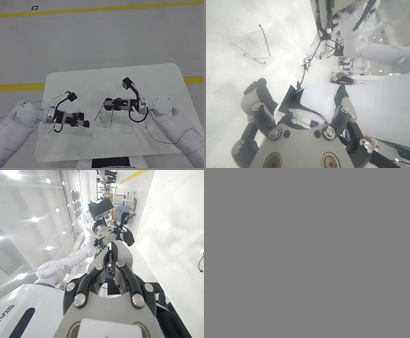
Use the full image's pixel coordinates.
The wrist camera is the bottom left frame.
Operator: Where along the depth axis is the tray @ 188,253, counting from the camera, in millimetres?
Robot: 200 millimetres
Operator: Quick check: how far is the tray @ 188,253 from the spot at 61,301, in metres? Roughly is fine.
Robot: 0.48 metres
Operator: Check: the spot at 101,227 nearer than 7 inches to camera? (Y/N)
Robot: N
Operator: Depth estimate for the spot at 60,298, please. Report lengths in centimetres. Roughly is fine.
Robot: 37 centimetres
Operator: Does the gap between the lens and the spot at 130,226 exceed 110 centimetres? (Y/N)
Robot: Y
